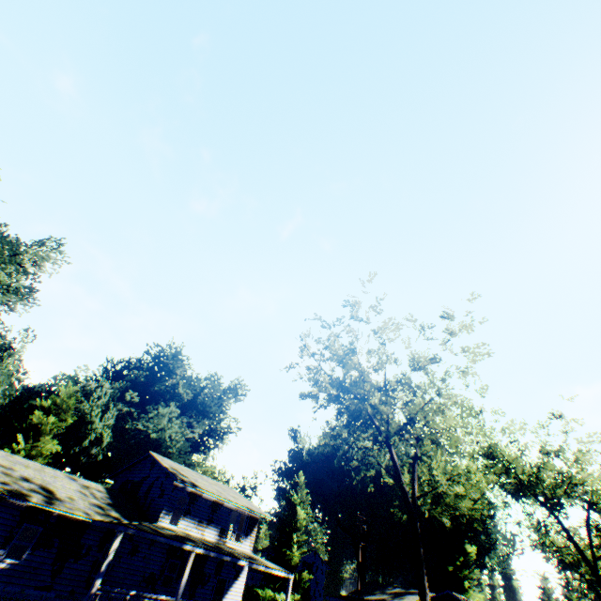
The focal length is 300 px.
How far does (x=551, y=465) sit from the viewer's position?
3688cm

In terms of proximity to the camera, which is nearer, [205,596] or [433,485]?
[433,485]

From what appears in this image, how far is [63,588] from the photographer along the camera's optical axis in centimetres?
1712

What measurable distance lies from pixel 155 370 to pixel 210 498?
88.6 ft

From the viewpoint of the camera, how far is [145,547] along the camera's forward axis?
68.3ft

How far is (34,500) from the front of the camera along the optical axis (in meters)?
16.5

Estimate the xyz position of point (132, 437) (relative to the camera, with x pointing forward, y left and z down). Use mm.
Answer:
(38156, 21284, 17349)

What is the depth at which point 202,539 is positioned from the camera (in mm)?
22609

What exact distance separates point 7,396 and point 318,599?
68.1 metres

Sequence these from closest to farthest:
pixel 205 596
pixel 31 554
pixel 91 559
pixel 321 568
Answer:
1. pixel 31 554
2. pixel 91 559
3. pixel 205 596
4. pixel 321 568

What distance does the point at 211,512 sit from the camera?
25.3 m

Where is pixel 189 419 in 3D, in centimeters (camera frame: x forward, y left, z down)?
(4194, 1553, 1658)

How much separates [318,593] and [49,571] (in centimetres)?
6584

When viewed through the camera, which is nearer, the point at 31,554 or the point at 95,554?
the point at 31,554

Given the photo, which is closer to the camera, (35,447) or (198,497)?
(198,497)

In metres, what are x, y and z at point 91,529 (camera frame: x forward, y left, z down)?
(18.88, 13.12, 14.36)

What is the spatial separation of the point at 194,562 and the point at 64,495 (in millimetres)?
11123

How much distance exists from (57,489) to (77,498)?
131cm

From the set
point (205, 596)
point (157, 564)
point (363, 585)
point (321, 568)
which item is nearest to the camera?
point (157, 564)

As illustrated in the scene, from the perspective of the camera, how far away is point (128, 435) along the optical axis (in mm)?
39500

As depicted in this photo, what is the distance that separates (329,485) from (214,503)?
157 feet

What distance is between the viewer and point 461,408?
17.8 meters

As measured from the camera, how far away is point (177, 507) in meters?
23.6
